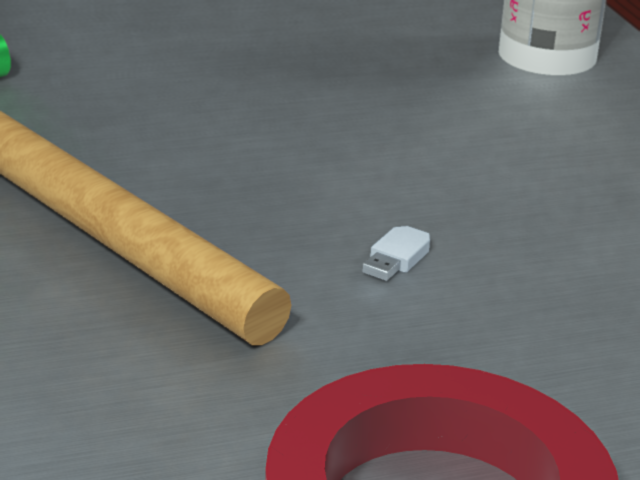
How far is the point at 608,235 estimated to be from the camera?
2.020ft

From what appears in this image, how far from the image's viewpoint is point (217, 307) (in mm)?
529

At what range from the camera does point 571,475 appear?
438mm

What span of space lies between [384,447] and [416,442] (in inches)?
0.47

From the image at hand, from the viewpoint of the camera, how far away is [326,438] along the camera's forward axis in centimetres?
44.9

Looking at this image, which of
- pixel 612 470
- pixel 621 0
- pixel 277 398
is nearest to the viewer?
pixel 612 470

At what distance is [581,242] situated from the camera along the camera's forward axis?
2.000 ft

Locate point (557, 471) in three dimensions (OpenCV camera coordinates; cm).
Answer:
(7.7, 7.5, 44.2)

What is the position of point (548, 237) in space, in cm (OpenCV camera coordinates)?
(10.3, -0.1, 61.2)

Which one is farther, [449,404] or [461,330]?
[461,330]

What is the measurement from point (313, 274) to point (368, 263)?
0.078ft

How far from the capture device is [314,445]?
44.6 cm

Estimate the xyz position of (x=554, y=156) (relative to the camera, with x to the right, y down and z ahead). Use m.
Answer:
(0.117, -0.042, 0.680)

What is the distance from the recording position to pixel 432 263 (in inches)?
23.22

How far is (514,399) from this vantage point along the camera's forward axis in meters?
0.471

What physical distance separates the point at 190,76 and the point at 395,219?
182mm

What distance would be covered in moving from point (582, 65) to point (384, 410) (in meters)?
0.360

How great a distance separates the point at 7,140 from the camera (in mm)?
622

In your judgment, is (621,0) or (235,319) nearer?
(235,319)

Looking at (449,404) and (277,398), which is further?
(277,398)

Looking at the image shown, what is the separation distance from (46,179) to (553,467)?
27.0 centimetres

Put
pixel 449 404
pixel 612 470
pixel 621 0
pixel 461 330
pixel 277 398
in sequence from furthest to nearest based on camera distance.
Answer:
1. pixel 621 0
2. pixel 461 330
3. pixel 277 398
4. pixel 449 404
5. pixel 612 470

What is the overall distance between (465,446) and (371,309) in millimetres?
95
